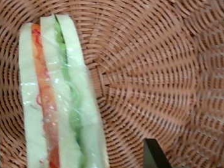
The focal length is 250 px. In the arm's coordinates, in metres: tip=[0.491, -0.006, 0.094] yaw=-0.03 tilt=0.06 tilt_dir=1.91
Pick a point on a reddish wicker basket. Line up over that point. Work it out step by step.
Reddish wicker basket: pixel (191, 29)
Spot straight below the gripper: (72, 142)
Gap right in the picture ≈ 0.105 m
Gap up in the picture ≈ 0.075 m
Picture right, in the arm's axes = (cos(yaw), sin(yaw)) = (cos(-0.03), sin(-0.03)) = (1.000, -0.030)
Picture up, in the arm's axes = (-sin(yaw), cos(yaw)) = (0.030, 1.000)
Move = gap right × picture right + gap up × picture up = 0.105 × (1.000, -0.030) + 0.075 × (0.030, 1.000) = (0.107, 0.072) m
New position = tip + move = (0.491, -0.006) + (0.107, 0.072) = (0.598, 0.066) m
Length of the move = √(0.107² + 0.072²) = 0.129 m
Lined up already (within 0.02 m)? 0.129 ≥ 0.02, so no
